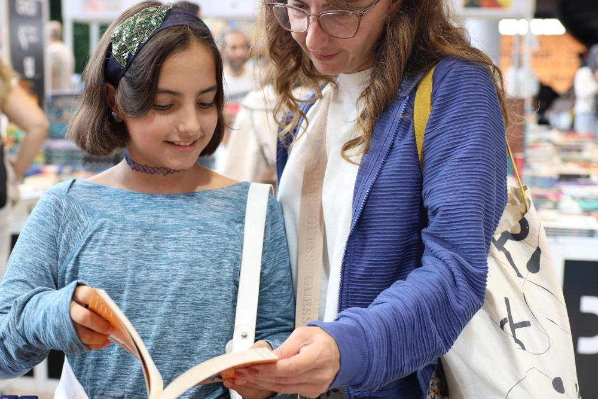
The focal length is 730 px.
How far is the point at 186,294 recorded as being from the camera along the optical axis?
1.21m

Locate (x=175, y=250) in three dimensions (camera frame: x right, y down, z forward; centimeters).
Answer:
(-21, 9, 123)

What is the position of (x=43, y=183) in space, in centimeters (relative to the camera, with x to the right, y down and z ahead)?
(-143, -9, 400)

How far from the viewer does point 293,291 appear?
127cm

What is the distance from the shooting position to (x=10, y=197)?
10.5 ft

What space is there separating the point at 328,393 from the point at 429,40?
0.60 m

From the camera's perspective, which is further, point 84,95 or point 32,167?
point 32,167

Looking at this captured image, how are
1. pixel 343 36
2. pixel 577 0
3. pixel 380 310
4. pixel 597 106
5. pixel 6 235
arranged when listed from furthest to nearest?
pixel 577 0 > pixel 597 106 > pixel 6 235 > pixel 343 36 > pixel 380 310

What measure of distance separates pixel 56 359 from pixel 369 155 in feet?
9.08

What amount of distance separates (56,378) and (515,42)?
3947 mm

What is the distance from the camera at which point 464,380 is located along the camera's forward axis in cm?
124

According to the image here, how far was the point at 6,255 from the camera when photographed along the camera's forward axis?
10.8ft

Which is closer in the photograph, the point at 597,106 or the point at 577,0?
the point at 597,106

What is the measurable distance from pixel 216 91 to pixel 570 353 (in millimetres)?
758

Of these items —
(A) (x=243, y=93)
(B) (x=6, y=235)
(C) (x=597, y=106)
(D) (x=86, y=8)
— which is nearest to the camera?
(B) (x=6, y=235)

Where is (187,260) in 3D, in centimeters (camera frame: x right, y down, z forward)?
(-19, 10, 122)

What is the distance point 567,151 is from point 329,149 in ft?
20.3

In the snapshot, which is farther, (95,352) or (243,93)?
(243,93)

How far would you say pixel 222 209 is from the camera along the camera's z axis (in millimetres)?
1289

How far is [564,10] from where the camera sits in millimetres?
22463

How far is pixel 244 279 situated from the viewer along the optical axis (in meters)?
1.21

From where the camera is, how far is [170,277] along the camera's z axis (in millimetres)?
1211

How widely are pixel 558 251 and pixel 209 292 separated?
7.32 ft
